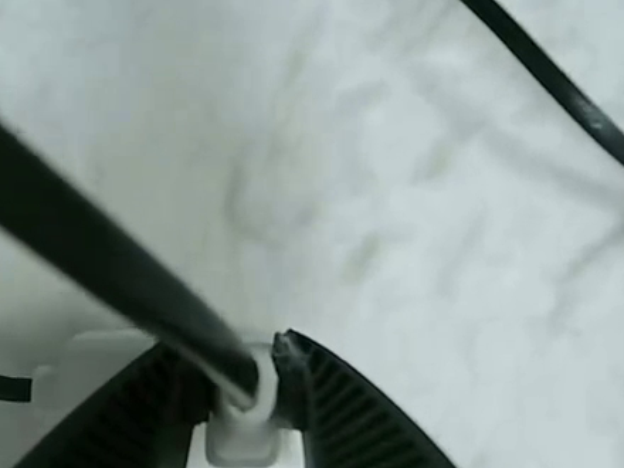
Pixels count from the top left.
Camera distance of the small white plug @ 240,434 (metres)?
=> 0.116
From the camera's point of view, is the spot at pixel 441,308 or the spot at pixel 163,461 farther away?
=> spot at pixel 441,308
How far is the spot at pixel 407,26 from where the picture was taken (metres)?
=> 0.132
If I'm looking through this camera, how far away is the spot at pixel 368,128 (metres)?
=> 0.132
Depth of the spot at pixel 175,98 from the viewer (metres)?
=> 0.129
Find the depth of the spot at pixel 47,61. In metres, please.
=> 0.127
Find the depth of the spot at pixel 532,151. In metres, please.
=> 0.135
